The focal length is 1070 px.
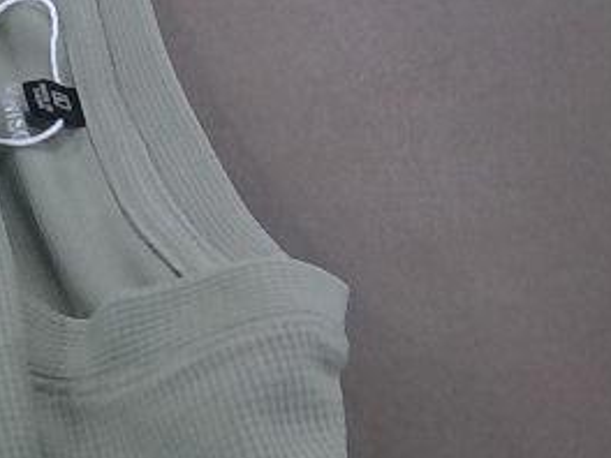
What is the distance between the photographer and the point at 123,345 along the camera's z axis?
9.06 inches

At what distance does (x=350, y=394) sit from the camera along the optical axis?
0.803 ft

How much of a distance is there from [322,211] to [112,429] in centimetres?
8.2

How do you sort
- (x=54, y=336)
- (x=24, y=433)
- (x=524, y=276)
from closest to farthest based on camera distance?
(x=24, y=433)
(x=54, y=336)
(x=524, y=276)

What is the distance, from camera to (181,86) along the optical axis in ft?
0.95

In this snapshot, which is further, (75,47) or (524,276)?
(75,47)

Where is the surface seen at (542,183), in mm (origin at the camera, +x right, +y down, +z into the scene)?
(59, -11, 275)

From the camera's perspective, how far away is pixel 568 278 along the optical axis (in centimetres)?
26.1

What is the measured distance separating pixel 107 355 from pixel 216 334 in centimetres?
2.7

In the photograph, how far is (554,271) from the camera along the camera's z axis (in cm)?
26.2

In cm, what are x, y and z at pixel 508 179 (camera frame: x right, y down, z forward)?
(5.1, -1.2, 27.5)

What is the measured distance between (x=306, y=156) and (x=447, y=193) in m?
0.04

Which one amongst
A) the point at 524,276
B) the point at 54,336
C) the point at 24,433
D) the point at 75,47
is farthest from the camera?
the point at 75,47

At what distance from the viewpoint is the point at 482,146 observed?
28.0cm

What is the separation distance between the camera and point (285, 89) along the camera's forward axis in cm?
28.8

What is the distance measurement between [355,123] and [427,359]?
0.07 metres

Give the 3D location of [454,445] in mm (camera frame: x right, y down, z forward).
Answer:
(33, 49, 239)

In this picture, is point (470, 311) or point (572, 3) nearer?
point (470, 311)

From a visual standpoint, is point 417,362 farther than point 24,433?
Yes

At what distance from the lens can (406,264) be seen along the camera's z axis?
262mm

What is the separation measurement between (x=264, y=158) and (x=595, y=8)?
0.334 feet

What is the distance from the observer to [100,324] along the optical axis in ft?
0.78

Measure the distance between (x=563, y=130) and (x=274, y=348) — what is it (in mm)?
111
